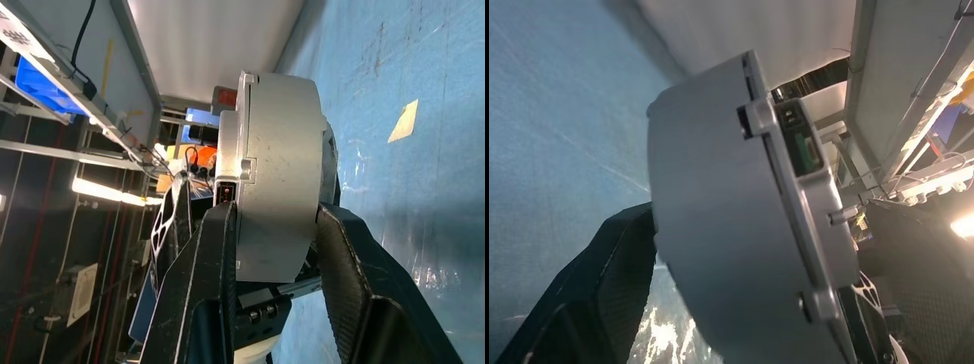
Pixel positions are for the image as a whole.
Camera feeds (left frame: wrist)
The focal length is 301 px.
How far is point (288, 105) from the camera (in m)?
0.097
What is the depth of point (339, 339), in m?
0.074
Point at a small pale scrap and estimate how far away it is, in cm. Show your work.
Pixel: (403, 119)
Edge pixels: (398, 139), (418, 100)
Span in the image = sqrt((418 - 398)**2 + (139 - 100)**2) = 44 px
Physical span ~ 3.1 cm
Depth = focal length * physical span / span in the image = 301 * 3.1 / 44 = 21.2 cm
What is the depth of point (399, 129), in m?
0.227
